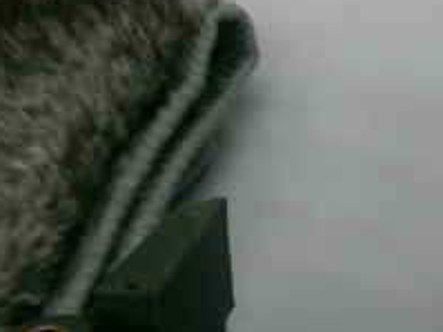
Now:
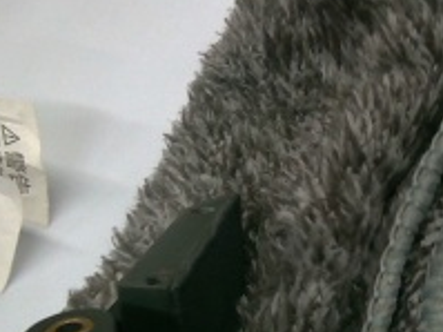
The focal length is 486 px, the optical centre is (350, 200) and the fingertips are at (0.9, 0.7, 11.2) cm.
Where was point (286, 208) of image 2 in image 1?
[18, 159]
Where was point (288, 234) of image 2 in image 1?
[19, 182]
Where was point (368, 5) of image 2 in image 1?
out of view
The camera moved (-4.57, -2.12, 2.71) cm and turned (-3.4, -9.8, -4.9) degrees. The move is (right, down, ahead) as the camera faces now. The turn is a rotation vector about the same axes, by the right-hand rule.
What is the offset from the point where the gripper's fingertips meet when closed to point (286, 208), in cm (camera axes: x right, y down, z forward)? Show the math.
In image 1: (18, 159)
Lens distortion: small
Corrected for the turn = (18, 159) rotated by (3.4, 9.8, 4.9) degrees = (131, 112)
Shift in x = 131 - 286 = -155 px
Pixels from centre = 131 - 350 = -219 px
Depth = (focal length * move right - pixels from centre * move ahead) / shift = (486 * (-4.57) - (-219) * 2.71) / (-155) = (-2221.02 - (-593.49)) / (-155) = -1627.53 / (-155) = 10.5 cm
Right of the camera = (x - centre x) * depth / focal length = (286 - 350) * 10.5 / 486 = -1.4 cm
Down from the camera = (y - centre y) * depth / focal length = (208 - 200) * 10.5 / 486 = 0.2 cm
From the fingertips = (right, down, depth) - fingertips = (-1.4, 0.2, 10.5) - (0.9, 0.7, 11.2) = (-2.3, -0.5, -0.7) cm
If I closed now, would that point be between the fingertips? maybe
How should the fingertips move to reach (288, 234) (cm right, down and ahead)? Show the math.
In image 1: (19, 182)
Lens distortion: small
Corrected for the turn = (19, 182) rotated by (3.4, 9.8, 4.9) degrees = (131, 134)
Shift in x = 131 - 288 = -157 px
Pixels from centre = 131 - 350 = -219 px
Depth = (focal length * move right - pixels from centre * move ahead) / shift = (486 * (-4.57) - (-219) * 2.71) / (-157) = (-2221.02 - (-593.49)) / (-157) = -1627.53 / (-157) = 10.4 cm
Right of the camera = (x - centre x) * depth / focal length = (288 - 350) * 10.4 / 486 = -1.3 cm
Down from the camera = (y - centre y) * depth / focal length = (234 - 200) * 10.4 / 486 = 0.7 cm
From the fingertips = (right, down, depth) - fingertips = (-1.3, 0.7, 10.4) - (0.9, 0.7, 11.2) = (-2.2, 0.0, -0.8) cm
If I closed now, would that point be between the fingertips? maybe
